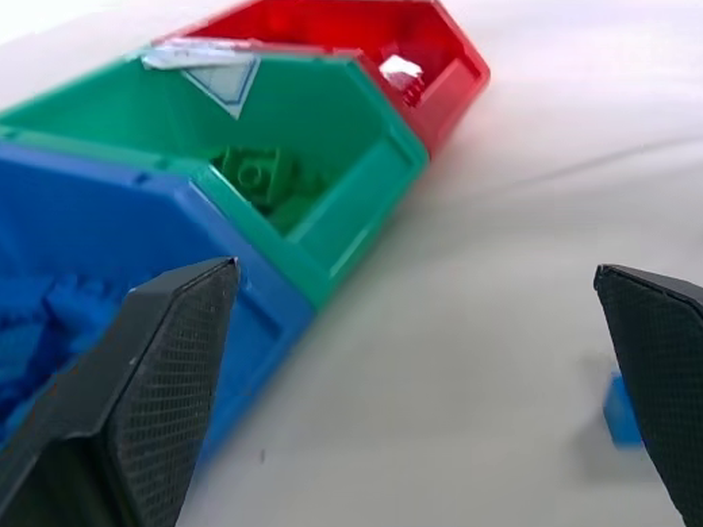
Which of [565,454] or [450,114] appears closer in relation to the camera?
[565,454]

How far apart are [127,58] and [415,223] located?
18.4 centimetres

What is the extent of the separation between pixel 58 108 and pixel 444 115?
20.0 centimetres

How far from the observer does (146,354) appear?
6.7 cm

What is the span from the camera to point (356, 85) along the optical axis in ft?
0.85

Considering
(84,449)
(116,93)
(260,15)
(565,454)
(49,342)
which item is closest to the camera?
(84,449)

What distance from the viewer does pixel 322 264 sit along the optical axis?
21.0 centimetres

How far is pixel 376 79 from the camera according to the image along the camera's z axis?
265 millimetres

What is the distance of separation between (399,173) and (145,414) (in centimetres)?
20.7

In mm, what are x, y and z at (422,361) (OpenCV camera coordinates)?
(29, 39, 214)

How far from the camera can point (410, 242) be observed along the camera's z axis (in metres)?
0.27

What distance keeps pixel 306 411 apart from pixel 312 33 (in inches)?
11.58

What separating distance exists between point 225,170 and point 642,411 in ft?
0.81

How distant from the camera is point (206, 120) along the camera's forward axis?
1.038ft

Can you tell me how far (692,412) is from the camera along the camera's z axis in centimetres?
7.1

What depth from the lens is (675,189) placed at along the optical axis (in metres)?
0.28

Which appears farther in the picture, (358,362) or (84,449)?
(358,362)

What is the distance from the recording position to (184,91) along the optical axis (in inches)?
12.23

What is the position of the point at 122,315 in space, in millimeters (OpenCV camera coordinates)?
(-31, 7, 75)

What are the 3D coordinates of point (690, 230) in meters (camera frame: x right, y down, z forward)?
(0.168, -0.016, 0.253)

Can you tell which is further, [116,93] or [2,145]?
[116,93]

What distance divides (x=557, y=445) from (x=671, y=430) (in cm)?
11.4

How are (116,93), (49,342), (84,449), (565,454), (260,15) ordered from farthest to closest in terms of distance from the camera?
(260,15)
(116,93)
(49,342)
(565,454)
(84,449)
